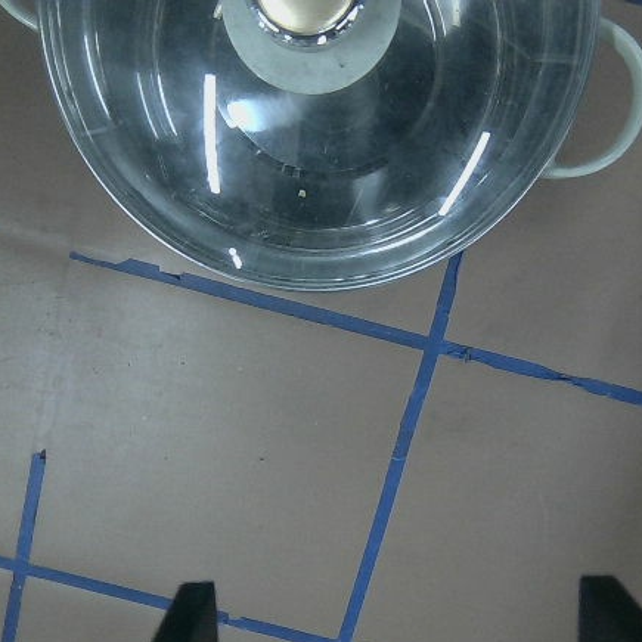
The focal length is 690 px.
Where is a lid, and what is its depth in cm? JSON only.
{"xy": [312, 163], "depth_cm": 40.0}
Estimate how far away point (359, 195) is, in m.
0.396
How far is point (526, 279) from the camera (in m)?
0.447
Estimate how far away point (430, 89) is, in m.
0.390
